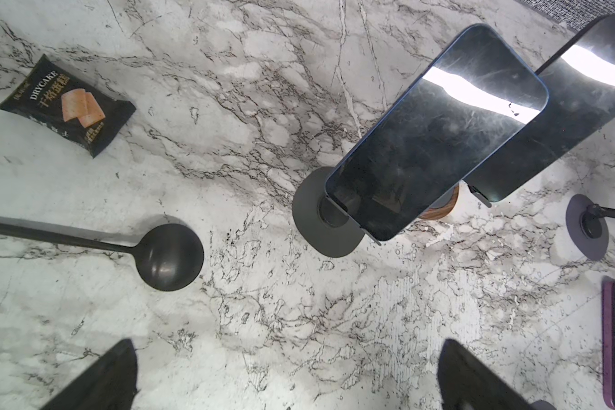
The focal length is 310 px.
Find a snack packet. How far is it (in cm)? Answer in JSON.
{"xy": [67, 111], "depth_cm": 22.9}
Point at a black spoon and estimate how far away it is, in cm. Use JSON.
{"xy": [167, 257], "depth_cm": 23.1}
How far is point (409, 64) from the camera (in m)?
0.381
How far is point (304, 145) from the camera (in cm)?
30.9
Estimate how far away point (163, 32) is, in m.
0.287
